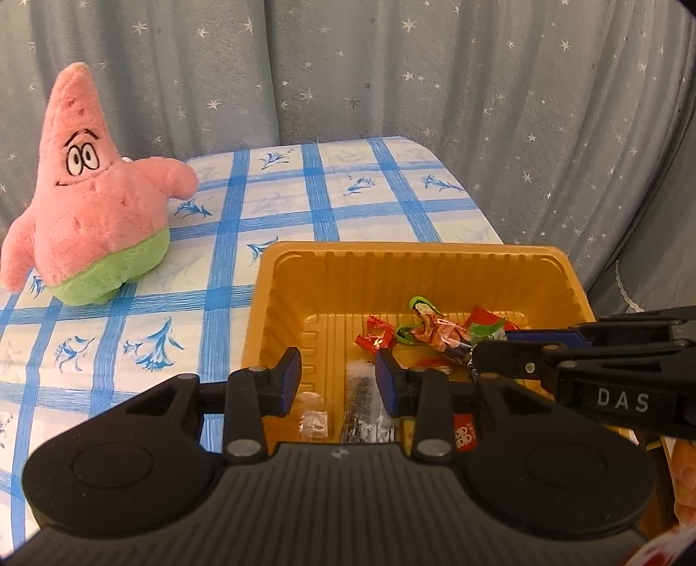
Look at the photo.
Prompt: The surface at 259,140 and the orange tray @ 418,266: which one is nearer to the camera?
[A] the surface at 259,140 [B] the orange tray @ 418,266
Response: B

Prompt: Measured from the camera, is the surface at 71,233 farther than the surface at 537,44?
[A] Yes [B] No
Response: B

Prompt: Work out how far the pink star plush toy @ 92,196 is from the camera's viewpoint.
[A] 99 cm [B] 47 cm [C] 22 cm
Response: C

